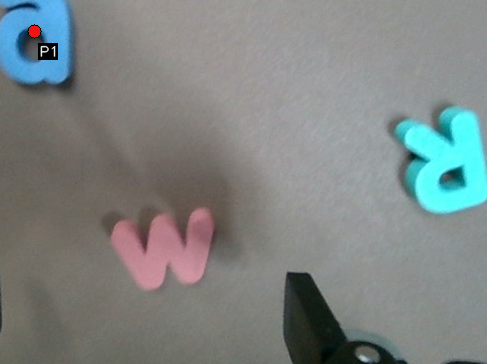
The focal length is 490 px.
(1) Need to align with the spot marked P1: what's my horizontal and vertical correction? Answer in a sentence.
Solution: Aligning the claw with the spot marked P1 in the end effector's frame takes 3.6 cm left and 8.9 cm up.
